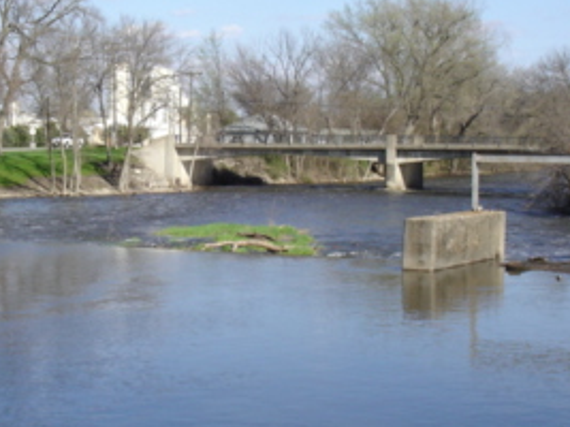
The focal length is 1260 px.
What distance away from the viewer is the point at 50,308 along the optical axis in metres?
24.9

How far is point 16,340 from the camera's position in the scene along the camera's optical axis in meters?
20.5

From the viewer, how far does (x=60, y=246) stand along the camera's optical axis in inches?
1643

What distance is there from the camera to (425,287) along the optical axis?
96.6 ft

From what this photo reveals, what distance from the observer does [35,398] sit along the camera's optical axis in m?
15.7

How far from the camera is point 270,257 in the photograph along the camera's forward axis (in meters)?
37.7

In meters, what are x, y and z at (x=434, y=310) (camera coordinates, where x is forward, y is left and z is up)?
(25.29, -2.95, -1.93)

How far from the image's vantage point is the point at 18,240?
4456 cm

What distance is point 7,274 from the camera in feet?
104

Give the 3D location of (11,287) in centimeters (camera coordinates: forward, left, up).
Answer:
(2886, 632, -170)

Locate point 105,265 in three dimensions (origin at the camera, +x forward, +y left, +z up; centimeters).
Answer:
(3461, 495, -144)

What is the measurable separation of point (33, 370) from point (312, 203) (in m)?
53.9

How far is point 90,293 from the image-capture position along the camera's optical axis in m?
27.7

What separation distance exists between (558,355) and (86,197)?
60717 millimetres
